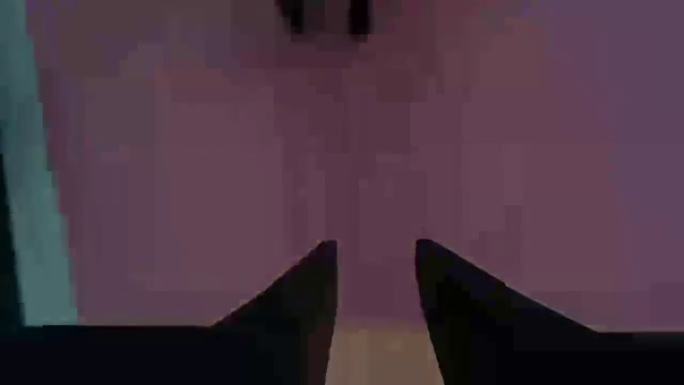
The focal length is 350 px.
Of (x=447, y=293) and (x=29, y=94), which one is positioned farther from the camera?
(x=29, y=94)

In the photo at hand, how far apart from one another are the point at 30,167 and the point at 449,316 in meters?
0.22

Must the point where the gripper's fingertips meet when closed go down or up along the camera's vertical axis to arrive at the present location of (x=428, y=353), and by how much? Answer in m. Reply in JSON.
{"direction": "down", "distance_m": 0.053}

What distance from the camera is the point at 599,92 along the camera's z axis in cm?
15.6

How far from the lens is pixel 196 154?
17.2 cm

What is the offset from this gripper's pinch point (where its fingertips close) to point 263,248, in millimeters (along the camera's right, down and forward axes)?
(-48, 8, 56)

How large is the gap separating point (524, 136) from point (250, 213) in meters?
0.13

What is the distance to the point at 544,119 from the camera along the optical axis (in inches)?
6.19

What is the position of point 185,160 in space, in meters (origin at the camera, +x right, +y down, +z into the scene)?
(-0.078, -0.017, 0.172)

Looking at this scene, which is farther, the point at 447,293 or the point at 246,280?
the point at 246,280

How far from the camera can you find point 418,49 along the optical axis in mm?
165

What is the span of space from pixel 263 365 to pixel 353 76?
151mm

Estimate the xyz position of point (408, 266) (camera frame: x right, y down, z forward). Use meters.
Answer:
(0.031, 0.033, 0.158)

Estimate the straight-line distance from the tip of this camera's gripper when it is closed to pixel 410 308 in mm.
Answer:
62

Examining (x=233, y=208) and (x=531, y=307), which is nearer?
(x=531, y=307)

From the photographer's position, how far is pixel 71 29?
0.598ft

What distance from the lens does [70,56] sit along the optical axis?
0.18 metres

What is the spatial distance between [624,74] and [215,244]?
20.6 centimetres

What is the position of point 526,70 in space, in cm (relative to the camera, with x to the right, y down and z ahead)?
(8.6, -5.7, 15.9)

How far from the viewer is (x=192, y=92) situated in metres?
0.17

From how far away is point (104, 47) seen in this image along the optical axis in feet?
0.59

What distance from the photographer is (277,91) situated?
17.0 cm

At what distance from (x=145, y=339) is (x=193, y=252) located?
5.69 inches

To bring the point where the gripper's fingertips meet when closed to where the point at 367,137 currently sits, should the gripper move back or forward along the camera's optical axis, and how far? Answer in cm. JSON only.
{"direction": "forward", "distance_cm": 5.5}

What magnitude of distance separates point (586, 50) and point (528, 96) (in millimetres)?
34
